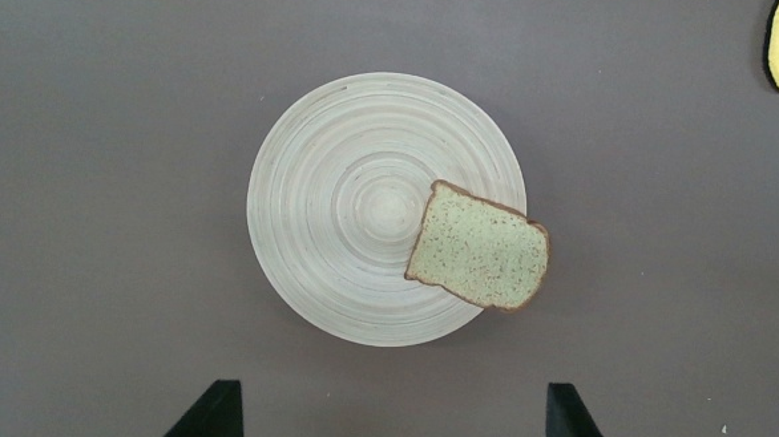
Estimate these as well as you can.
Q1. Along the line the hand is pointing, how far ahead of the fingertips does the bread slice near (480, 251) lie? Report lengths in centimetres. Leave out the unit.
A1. 37.9

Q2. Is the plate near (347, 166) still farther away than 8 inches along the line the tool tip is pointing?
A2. yes

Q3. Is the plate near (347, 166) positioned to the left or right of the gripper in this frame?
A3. left

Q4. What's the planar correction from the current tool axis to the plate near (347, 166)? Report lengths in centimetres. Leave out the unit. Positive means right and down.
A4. -8.1, -6.2

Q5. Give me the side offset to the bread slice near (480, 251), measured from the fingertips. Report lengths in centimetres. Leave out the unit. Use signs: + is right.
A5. +6.3

